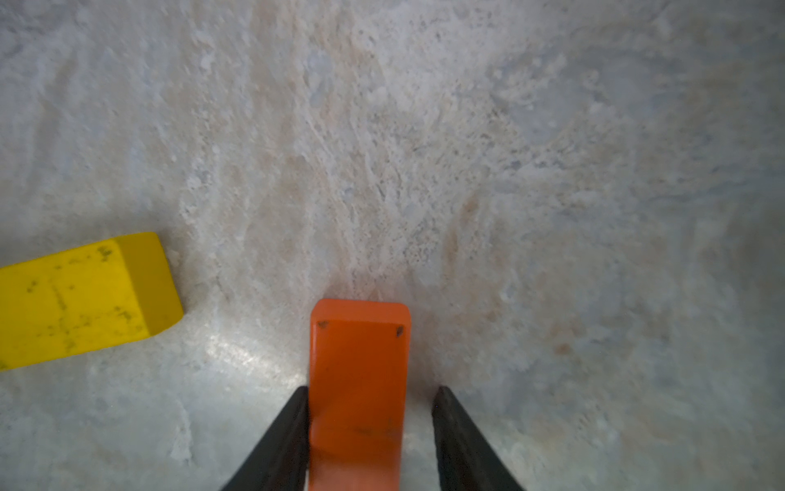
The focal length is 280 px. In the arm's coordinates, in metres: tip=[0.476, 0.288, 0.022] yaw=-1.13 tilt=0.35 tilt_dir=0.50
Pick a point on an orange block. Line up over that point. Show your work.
Orange block: pixel (361, 333)
Going straight down, the gripper lands at: (376, 402)
Offset right in the picture ≈ -0.004 m
Offset up in the picture ≈ 0.029 m
Picture right, in the arm's axes = (cos(yaw), sin(yaw)) = (cos(-1.13), sin(-1.13)) = (0.427, -0.904)
Picture up, in the arm's axes = (-sin(yaw), cos(yaw)) = (0.904, 0.427)
Move = offset right · picture right + offset up · picture up = -0.004 · (0.427, -0.904) + 0.029 · (0.904, 0.427) = (0.025, 0.016) m
Target = tip + move = (0.476, 0.288) + (0.025, 0.016) = (0.501, 0.304) m
Distance to move = √(0.025² + 0.016²) = 0.030 m
Already lined up (within 0.02 m)? 0.030 ≥ 0.02, so no
